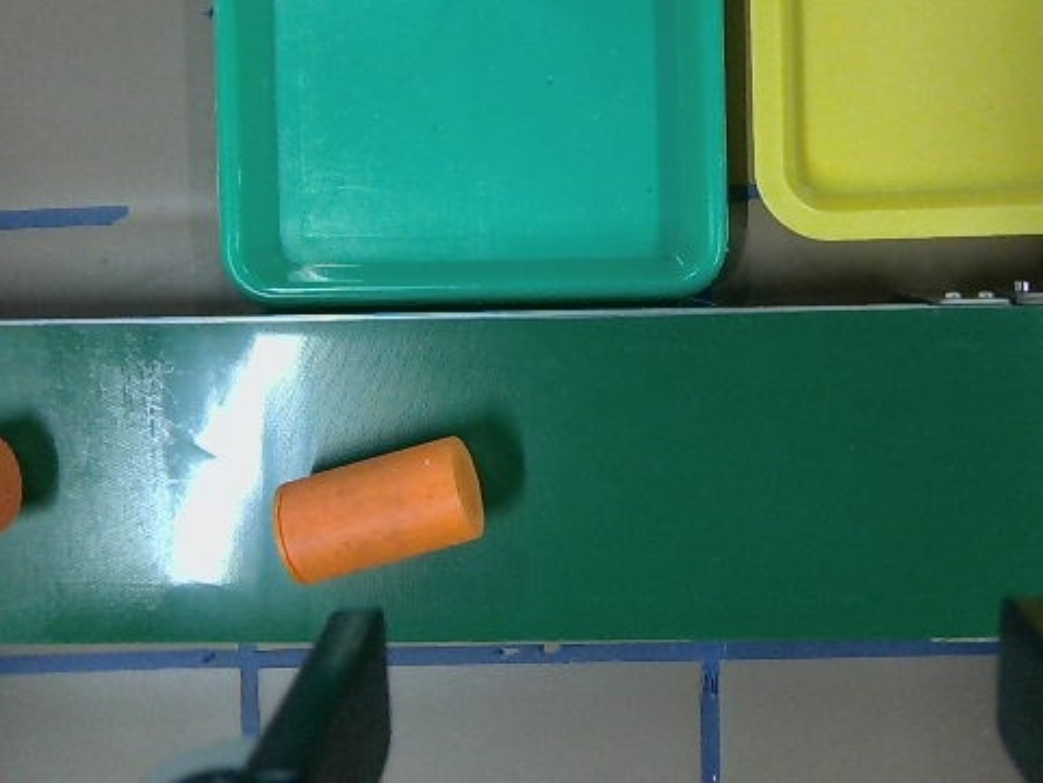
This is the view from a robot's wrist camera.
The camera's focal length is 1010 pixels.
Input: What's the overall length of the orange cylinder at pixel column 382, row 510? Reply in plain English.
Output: Roughly 3.6 in.
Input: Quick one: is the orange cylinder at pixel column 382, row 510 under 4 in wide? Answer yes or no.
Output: yes
